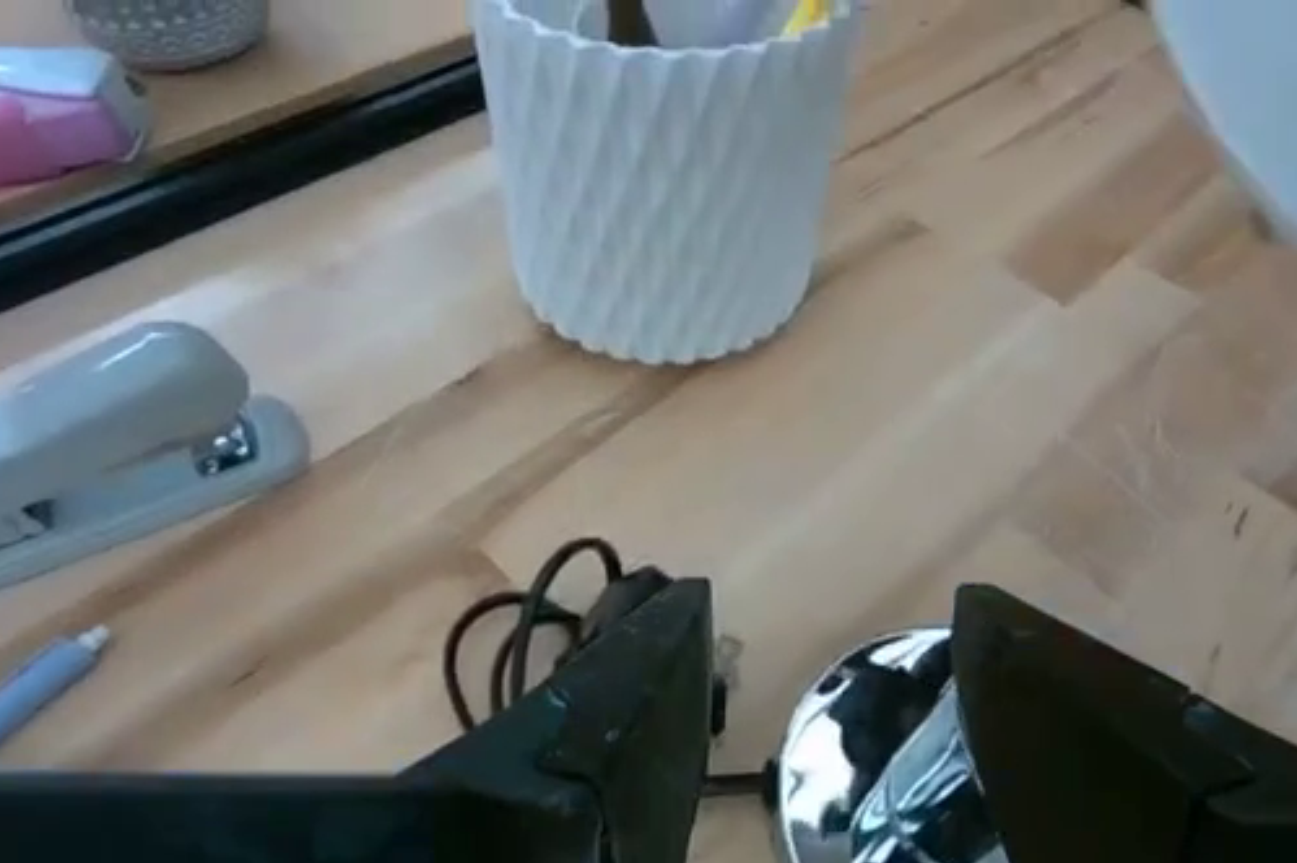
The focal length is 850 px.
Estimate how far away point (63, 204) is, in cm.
32.0
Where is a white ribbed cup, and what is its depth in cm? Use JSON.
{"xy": [661, 170], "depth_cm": 24.1}
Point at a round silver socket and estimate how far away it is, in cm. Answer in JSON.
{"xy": [895, 778], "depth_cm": 21.6}
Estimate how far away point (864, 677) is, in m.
0.232
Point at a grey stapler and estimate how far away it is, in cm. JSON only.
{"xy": [63, 469], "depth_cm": 23.6}
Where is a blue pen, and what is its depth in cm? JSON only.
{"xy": [11, 700], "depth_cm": 21.9}
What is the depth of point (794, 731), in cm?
22.3
